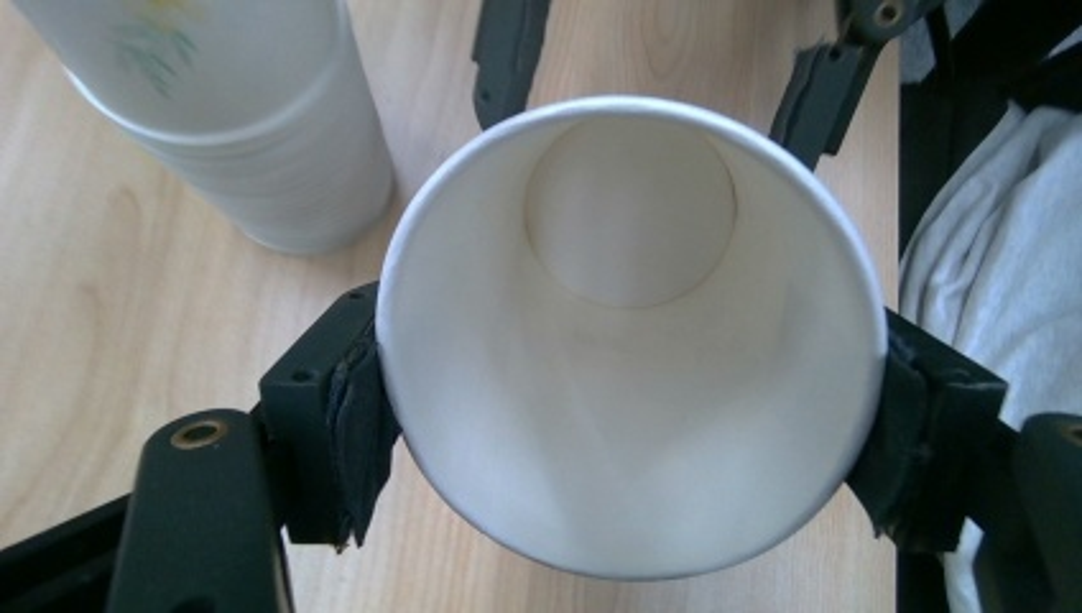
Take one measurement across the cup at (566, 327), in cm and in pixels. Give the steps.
Physical size ~ 7.1 cm
Edges: (380, 296), (878, 379)
Apparent size = sqrt((878 - 380)**2 + (379 - 296)**2) = 505 px
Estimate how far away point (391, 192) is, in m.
0.25
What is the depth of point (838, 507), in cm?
23.7
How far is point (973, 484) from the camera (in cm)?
7.0
